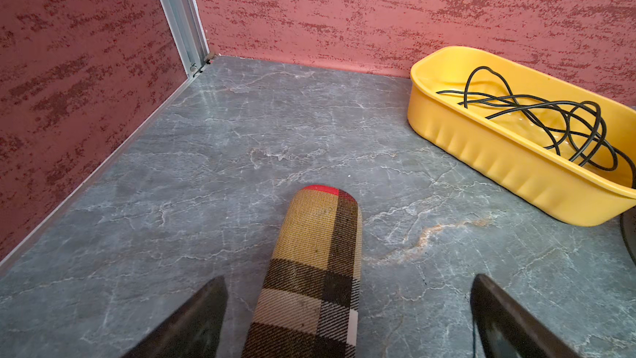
### If you counted objects on each side of the photo's vertical midline, which side's count, right or left, would leave out the yellow tray at (513, 166)?
left

### Was the camera aimed too far left to have the yellow tray at (513, 166) centred?
yes

